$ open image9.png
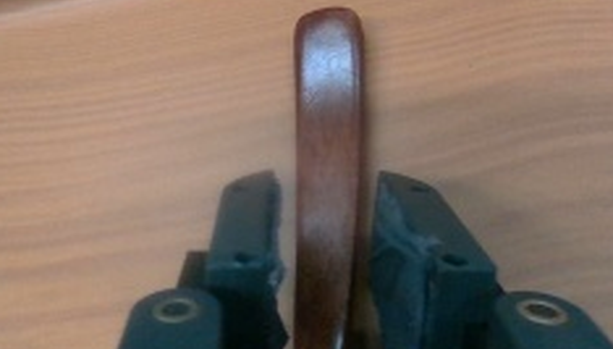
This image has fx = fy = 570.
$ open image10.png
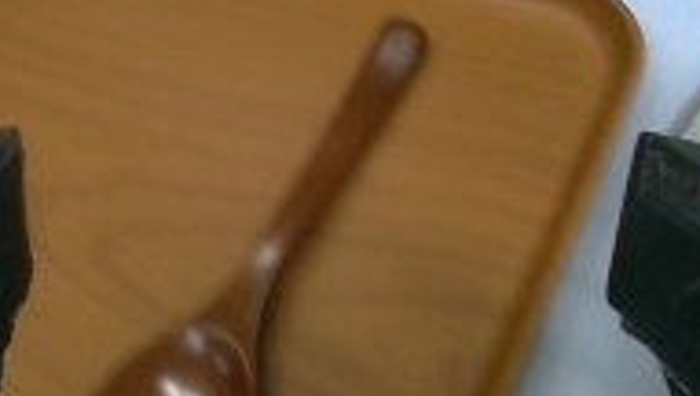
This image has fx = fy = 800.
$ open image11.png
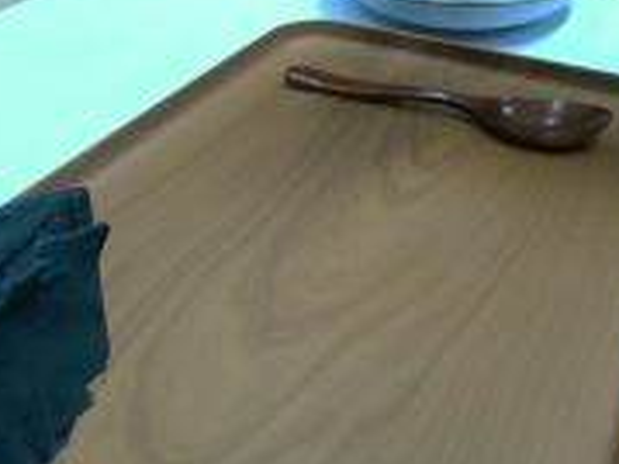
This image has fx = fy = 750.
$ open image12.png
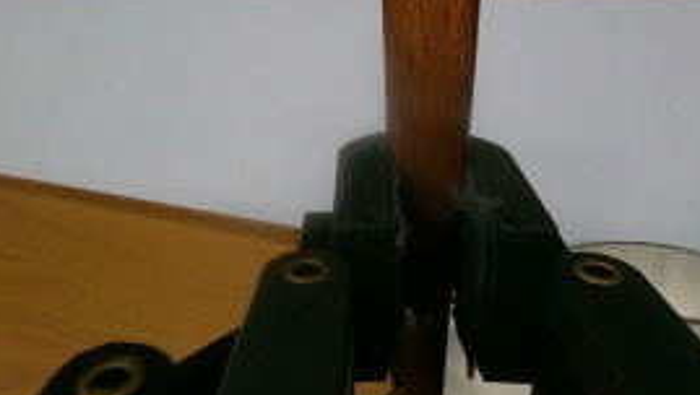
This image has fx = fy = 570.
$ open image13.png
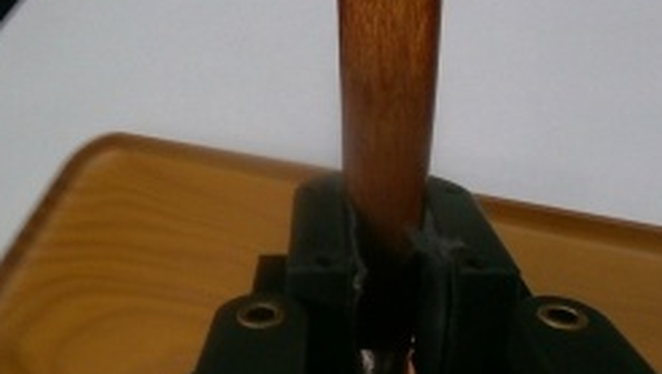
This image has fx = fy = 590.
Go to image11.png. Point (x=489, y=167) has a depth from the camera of 35 cm.
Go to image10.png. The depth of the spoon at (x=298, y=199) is 23 cm.
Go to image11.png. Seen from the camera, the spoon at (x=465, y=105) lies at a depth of 39 cm.
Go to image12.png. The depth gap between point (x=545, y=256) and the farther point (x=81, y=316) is 27 cm.
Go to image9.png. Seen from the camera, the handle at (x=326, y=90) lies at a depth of 13 cm.
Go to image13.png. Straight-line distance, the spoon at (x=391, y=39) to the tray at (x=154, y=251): 29 cm.
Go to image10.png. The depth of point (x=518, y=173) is 23 cm.
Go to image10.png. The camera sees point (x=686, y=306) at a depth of 9 cm.
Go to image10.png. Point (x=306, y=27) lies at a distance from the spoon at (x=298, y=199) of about 7 cm.
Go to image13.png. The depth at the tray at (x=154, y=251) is 33 cm.
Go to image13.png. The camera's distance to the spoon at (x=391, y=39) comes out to 8 cm.
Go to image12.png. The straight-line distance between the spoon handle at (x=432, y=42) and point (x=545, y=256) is 3 cm.
